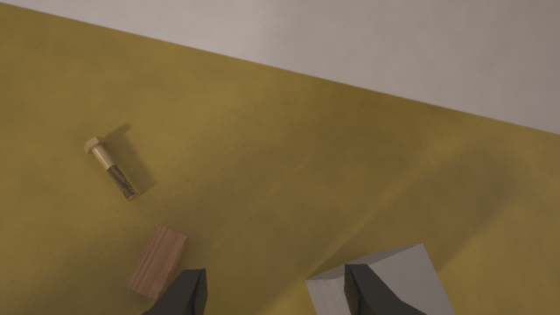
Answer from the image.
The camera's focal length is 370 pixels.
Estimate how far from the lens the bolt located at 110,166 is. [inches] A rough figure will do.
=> The camera is 13in from the bolt located at 110,166.
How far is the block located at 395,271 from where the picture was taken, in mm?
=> Approximately 256mm.
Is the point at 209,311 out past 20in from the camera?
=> Nope
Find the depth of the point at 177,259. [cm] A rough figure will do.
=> Its depth is about 30cm.
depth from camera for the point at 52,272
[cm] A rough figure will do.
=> About 30cm.
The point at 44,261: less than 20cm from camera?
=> Nope
